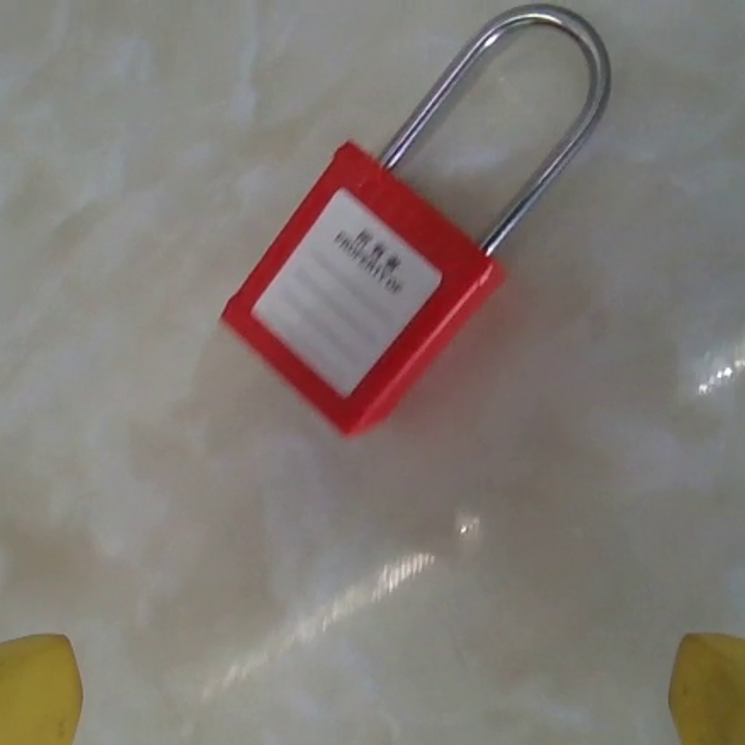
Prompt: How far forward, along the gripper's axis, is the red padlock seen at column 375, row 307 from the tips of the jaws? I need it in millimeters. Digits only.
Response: 57

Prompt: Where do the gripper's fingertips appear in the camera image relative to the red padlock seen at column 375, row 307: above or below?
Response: below

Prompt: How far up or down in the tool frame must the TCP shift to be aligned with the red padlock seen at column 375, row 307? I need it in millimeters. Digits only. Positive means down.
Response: -35

